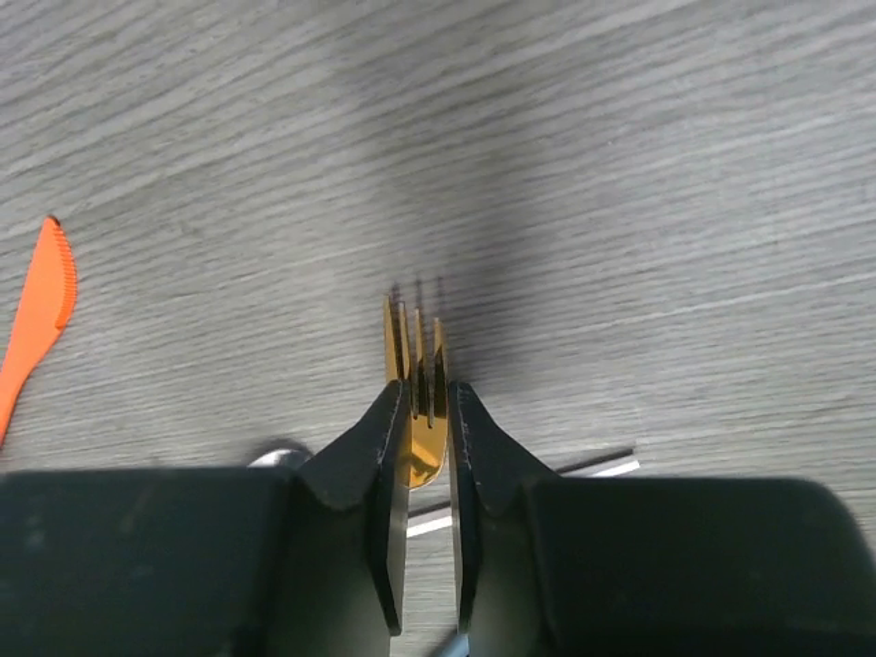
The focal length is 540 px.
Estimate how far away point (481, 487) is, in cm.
7.6
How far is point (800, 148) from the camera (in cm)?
10.6
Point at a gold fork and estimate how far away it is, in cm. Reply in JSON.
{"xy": [420, 363], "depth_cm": 14.8}
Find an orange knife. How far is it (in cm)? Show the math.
Pixel: (34, 322)
Opposite edges: (12, 328), (55, 340)
Apparent size = √((55 - 12)² + (340 - 328)²) = 45 px
Physical size ≈ 1.4 cm
Distance = focal length · physical size / apparent size = 540 · 1.4 / 45 = 16.8 cm
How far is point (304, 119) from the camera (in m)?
0.121
